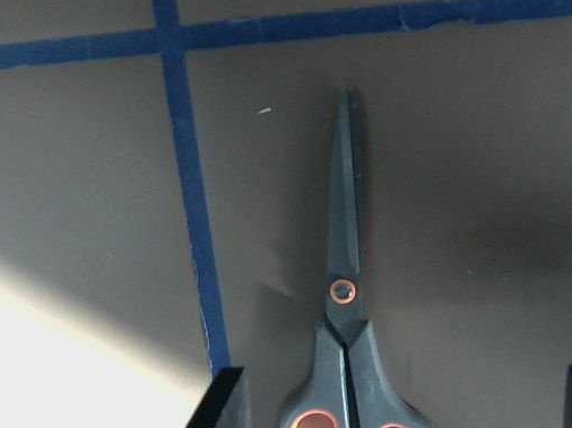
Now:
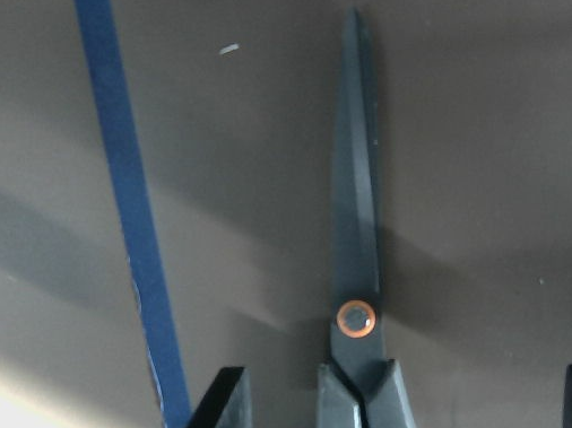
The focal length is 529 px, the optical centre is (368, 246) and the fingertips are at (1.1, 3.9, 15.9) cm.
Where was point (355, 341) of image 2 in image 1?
[342, 306]
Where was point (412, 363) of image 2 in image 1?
[381, 321]
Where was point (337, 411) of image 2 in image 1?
[328, 353]
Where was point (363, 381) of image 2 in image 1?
[346, 333]
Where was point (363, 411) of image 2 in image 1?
[346, 353]
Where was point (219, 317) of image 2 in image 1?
[250, 288]
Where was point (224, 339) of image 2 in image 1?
[253, 302]
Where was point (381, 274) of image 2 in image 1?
[361, 262]
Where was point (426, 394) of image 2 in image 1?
[390, 345]
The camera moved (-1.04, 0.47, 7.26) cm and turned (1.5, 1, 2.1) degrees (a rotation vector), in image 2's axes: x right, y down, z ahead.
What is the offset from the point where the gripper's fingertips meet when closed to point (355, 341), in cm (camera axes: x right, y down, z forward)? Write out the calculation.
Match in image 1: (342, 306)
Lens distortion: small
Without the rotation = (342, 306) rotated by (-1.5, -1, -2.1) degrees = (335, 321)
Shift in x = 335 - 355 = -20 px
Pixels from centre = 335 - 368 = -33 px
Depth = (focal length * move right - pixels from centre * move ahead) / shift = (529 * (-1.04) - (-33) * 7.26) / (-20) = (-550.16 - (-239.58)) / (-20) = -310.58 / (-20) = 15.5 cm
Right of the camera = (x - centre x) * depth / focal length = (355 - 368) * 15.5 / 529 = -0.4 cm
Down from the camera = (y - centre y) * depth / focal length = (341 - 246) * 15.5 / 529 = 2.8 cm
From the fingertips = (right, down, depth) - fingertips = (-0.4, 2.8, 15.5) - (1.1, 3.9, 15.9) = (-1.5, -1.1, -0.4) cm
Between the fingers? maybe
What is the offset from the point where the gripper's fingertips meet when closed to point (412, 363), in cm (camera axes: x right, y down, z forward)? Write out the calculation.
Match in image 1: (381, 321)
Lens distortion: small
Without the rotation = (381, 321) rotated by (-1.5, -1, -2.1) degrees = (375, 335)
Shift in x = 375 - 412 = -37 px
Pixels from centre = 375 - 368 = 7 px
Depth = (focal length * move right - pixels from centre * move ahead) / shift = (529 * (-1.04) - 7 * 7.26) / (-37) = (-550.16 - 50.82) / (-37) = -600.98 / (-37) = 16.2 cm
Right of the camera = (x - centre x) * depth / focal length = (412 - 368) * 16.2 / 529 = 1.3 cm
Down from the camera = (y - centre y) * depth / focal length = (363 - 246) * 16.2 / 529 = 3.6 cm
From the fingertips = (right, down, depth) - fingertips = (1.3, 3.6, 16.2) - (1.1, 3.9, 15.9) = (0.2, -0.3, 0.3) cm
Between the fingers? yes
